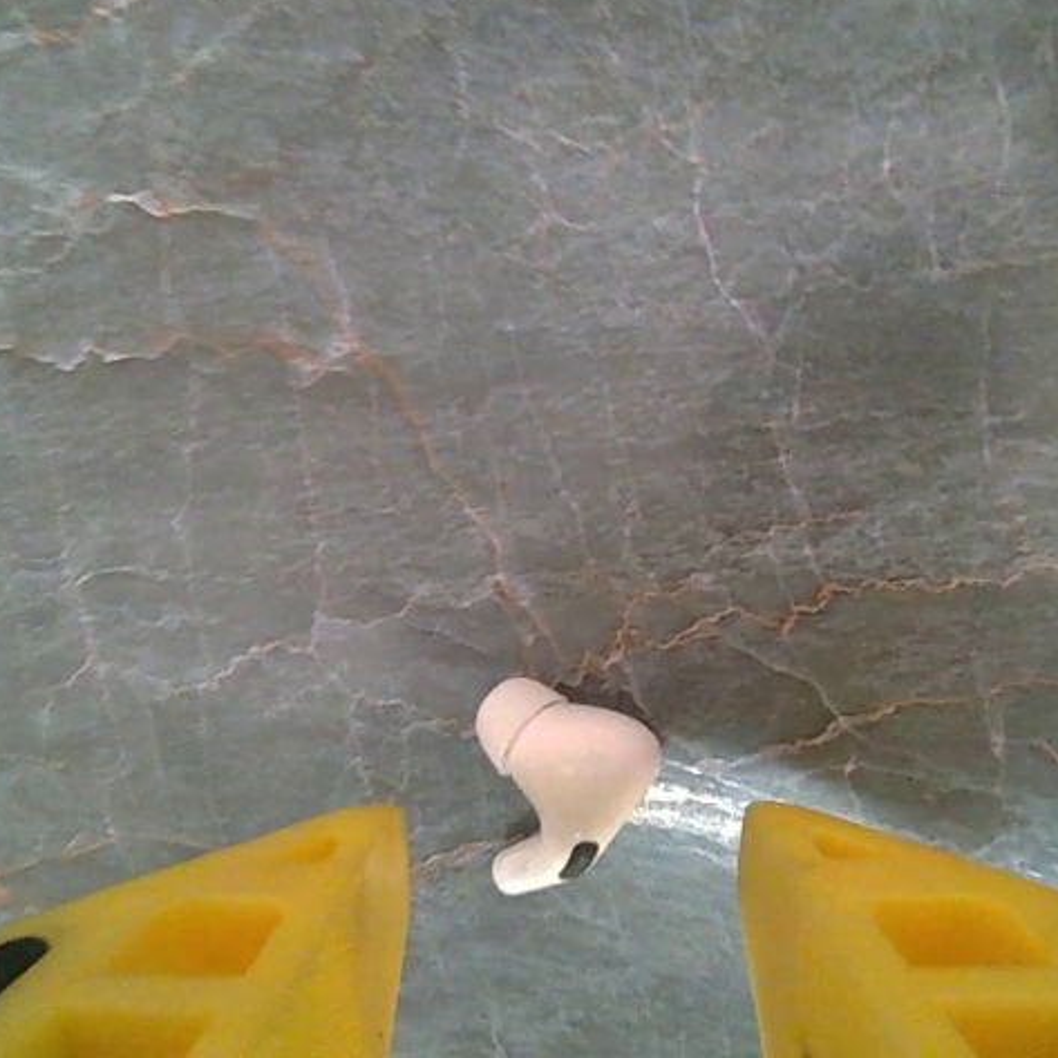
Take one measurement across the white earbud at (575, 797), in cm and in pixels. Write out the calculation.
True span ≈ 2.2 cm
Endpoints: (563, 697), (584, 870)
Apparent span = √((584 − 563)² + (870 − 697)²) = 174 px
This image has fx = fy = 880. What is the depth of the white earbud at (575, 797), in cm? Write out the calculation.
Distance = focal length × true span ÷ apparent span = 880 × 2.2 ÷ 174 = 11.1 cm
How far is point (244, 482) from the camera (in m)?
0.122
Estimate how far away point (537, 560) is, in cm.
11.0
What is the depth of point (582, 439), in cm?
10.5
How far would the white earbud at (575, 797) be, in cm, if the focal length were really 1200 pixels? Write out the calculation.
Distance = focal length × true span ÷ apparent span = 1200 × 2.2 ÷ 174 = 15.2 cm
